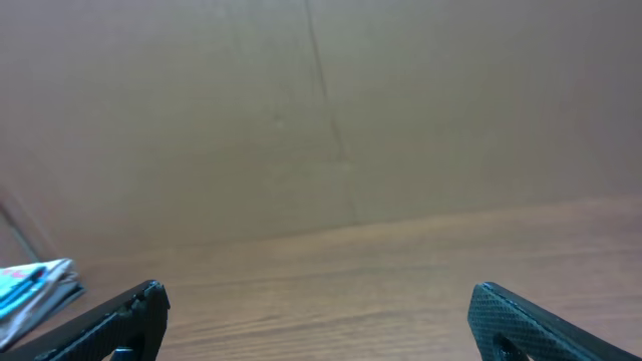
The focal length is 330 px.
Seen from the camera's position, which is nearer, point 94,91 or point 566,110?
point 566,110

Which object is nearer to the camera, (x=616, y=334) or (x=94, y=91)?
(x=616, y=334)

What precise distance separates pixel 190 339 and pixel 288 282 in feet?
0.526

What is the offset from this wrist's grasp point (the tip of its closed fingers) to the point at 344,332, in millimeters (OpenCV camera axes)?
(32, 149, 295)

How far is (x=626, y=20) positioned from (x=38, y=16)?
999 millimetres

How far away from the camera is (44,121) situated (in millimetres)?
710

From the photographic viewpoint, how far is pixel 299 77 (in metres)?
0.578

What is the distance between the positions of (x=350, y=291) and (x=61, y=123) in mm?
710

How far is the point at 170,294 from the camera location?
22.61 inches

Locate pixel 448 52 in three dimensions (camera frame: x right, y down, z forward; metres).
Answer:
(0.211, -0.204, 0.521)

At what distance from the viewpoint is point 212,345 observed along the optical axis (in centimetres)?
42.3

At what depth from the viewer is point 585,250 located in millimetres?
426

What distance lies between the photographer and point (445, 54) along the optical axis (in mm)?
523

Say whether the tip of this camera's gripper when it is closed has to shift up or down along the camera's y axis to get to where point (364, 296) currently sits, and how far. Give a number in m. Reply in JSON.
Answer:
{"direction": "down", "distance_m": 0.126}

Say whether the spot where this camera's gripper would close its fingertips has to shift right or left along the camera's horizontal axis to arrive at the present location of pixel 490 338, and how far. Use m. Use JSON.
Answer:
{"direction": "right", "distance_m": 0.046}

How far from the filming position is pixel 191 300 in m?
0.540

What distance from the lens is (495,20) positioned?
19.42 inches

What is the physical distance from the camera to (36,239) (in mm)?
850

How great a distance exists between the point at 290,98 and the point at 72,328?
55.9 cm

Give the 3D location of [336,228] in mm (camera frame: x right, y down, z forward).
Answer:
(38, 101, 671)

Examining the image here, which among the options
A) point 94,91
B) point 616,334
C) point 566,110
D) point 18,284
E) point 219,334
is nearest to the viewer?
point 616,334

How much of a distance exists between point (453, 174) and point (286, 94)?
13.27 inches

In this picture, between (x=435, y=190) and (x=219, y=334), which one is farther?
(x=435, y=190)

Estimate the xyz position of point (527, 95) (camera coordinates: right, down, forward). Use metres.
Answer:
(0.338, -0.135, 0.522)

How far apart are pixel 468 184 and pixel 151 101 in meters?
0.630

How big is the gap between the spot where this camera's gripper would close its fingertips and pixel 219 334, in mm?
410

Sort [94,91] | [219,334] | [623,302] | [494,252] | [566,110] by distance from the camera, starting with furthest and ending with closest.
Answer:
[94,91] > [566,110] > [494,252] > [219,334] > [623,302]
